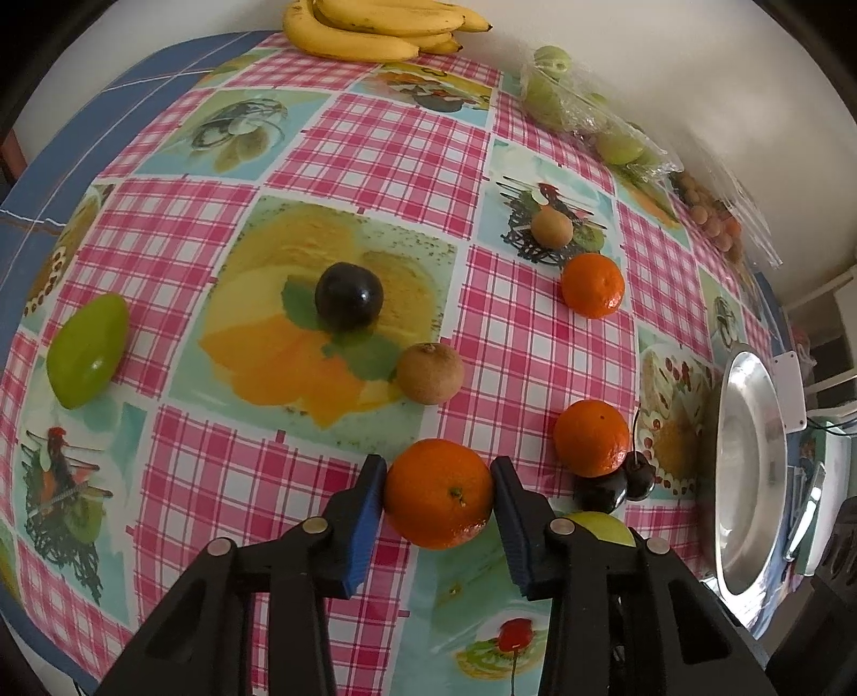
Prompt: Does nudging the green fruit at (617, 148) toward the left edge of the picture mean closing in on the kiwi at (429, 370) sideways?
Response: yes

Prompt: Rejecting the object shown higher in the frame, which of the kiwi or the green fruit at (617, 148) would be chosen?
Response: the kiwi

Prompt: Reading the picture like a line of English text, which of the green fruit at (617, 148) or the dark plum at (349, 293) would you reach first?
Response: the dark plum

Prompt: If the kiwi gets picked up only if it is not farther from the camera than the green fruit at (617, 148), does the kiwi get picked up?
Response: yes

